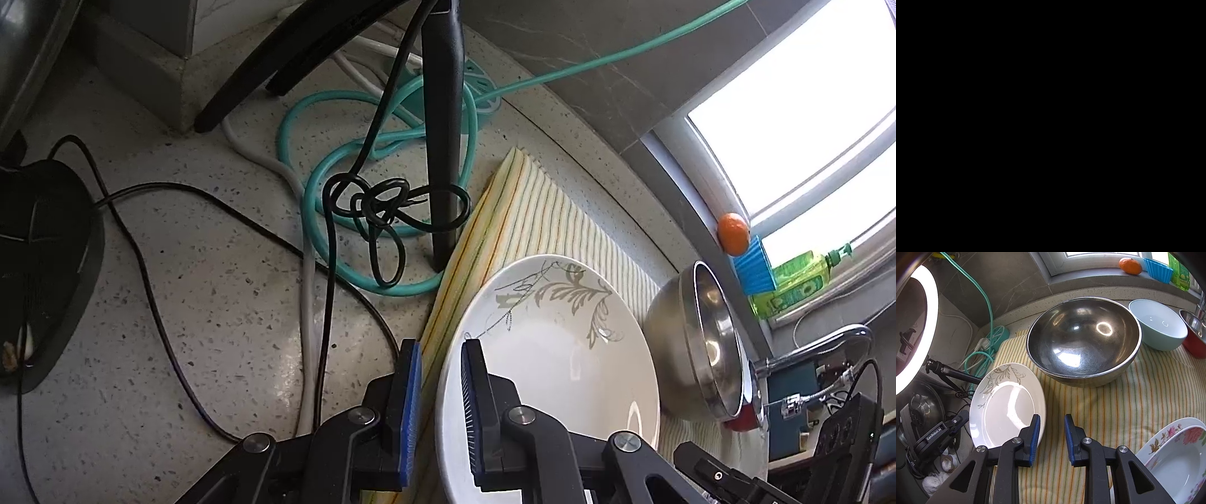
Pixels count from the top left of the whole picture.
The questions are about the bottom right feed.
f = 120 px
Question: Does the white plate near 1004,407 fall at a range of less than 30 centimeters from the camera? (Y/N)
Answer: Y.

